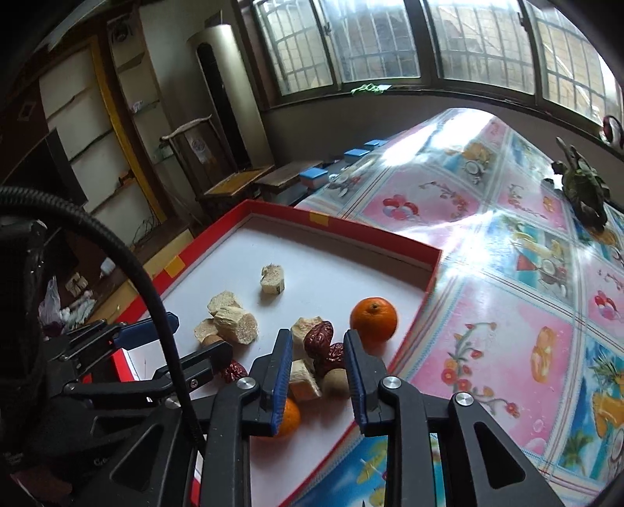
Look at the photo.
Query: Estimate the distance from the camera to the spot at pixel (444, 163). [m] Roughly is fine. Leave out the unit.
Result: 0.3
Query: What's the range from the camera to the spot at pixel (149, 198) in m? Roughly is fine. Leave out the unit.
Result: 1.5
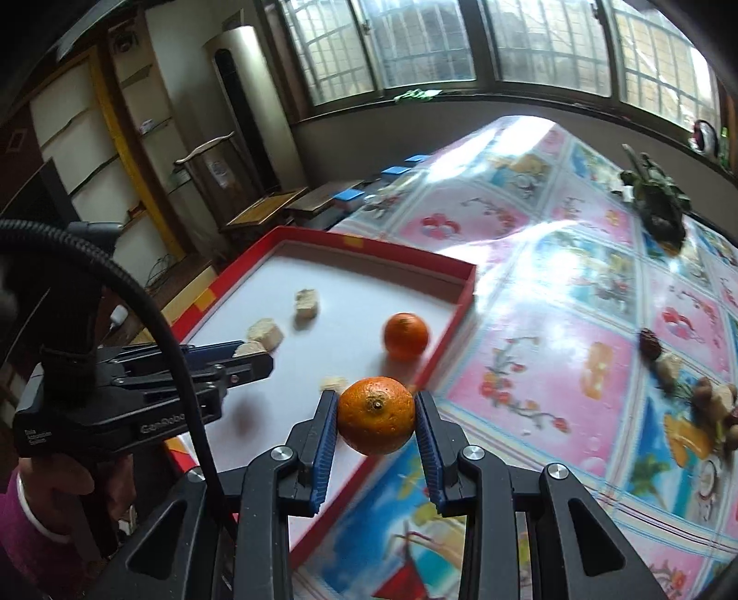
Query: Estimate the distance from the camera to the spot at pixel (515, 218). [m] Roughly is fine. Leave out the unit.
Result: 0.3
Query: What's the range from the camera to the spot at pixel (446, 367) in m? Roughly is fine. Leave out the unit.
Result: 0.2
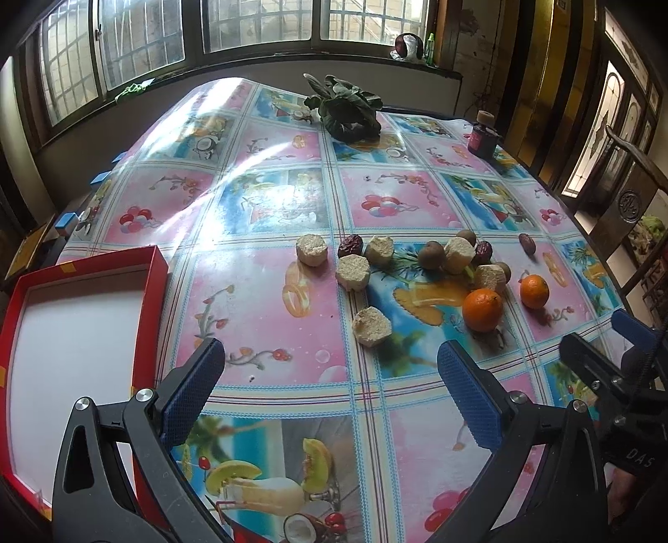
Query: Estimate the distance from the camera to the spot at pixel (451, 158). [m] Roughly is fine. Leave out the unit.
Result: 0.4
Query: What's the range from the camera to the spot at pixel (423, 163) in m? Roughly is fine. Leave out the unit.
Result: 0.4
